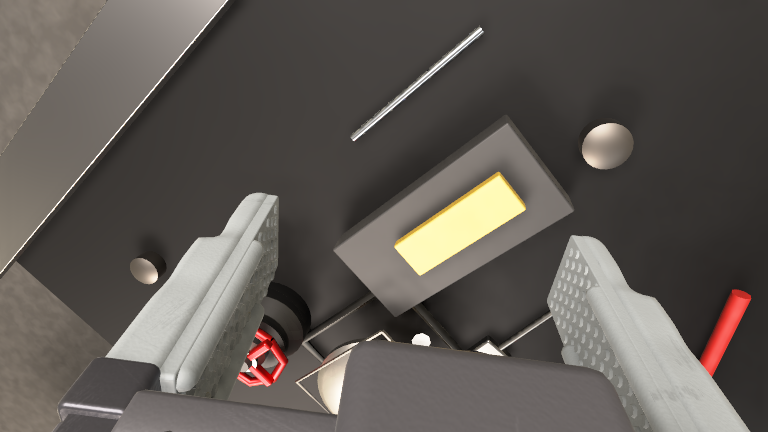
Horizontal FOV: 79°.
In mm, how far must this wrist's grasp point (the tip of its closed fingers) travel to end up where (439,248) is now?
280

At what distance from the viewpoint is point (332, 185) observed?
47.8 cm

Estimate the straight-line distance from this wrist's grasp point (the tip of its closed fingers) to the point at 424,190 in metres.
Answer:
0.271

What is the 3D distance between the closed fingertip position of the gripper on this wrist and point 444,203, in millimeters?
274

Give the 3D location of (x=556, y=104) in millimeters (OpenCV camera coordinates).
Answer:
(149, -97, 404)

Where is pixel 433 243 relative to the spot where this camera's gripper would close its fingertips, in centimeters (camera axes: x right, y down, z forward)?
(3.4, 1.4, 27.5)

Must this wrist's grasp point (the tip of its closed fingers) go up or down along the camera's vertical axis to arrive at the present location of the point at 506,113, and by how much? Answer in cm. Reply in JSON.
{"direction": "up", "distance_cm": 10.3}

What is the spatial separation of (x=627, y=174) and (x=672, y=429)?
375mm

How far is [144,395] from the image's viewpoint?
0.228 ft

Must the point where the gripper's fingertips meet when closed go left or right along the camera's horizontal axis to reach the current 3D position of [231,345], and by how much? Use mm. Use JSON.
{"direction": "left", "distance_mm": 50}

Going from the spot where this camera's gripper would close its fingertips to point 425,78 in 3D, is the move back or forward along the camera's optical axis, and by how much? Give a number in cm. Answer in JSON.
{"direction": "forward", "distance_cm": 25.1}

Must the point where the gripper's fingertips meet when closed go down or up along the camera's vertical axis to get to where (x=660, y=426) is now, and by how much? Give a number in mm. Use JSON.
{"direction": "down", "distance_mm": 29}

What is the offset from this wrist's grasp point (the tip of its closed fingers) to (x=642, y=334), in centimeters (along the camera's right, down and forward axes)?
(5.0, 1.7, -4.7)

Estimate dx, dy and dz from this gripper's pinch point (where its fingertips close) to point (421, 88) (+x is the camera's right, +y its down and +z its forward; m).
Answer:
(0.022, -0.126, 0.263)

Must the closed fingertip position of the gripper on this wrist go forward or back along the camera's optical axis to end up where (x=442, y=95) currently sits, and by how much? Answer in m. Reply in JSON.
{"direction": "forward", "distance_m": 0.262}

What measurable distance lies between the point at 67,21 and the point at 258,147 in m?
1.097

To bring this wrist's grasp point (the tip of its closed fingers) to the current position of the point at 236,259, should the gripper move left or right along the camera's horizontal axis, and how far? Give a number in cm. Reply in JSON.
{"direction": "left", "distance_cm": 4.9}

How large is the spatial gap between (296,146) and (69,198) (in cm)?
30.0

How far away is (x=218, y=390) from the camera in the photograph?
11.0cm

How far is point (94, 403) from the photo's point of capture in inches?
3.00
